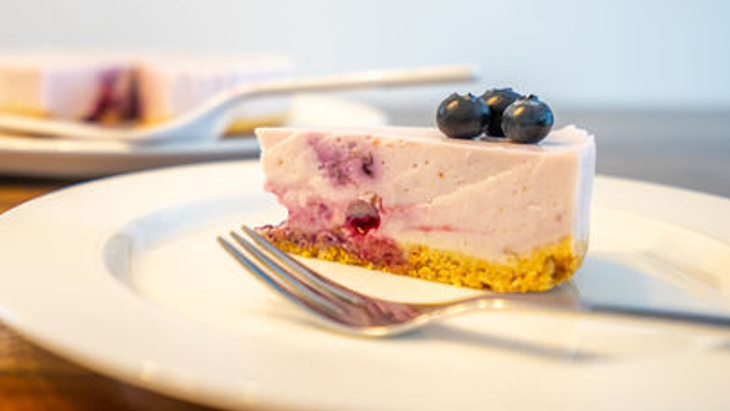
(1) Is it the cake in background or the slice of cake seen at (433, 202) that's closer to the camera?
Solution: I'd say the slice of cake.
(2) Judge whether the surface at (536, 247) lies more than 0.8m away from the camera. (yes/no)
Solution: No
(3) Please give distance of the cake in background seen at (121, 83) from the surface at (100, 85).
Solution: roughly 0.014m
(4) Which is more close to camera, the surface at (29, 159) or the surface at (334, 251)?
Solution: It's the surface at (334, 251).
(5) What's the camera depth reading for the surface at (100, 85)?
Solution: Somewhere near 0.589m.
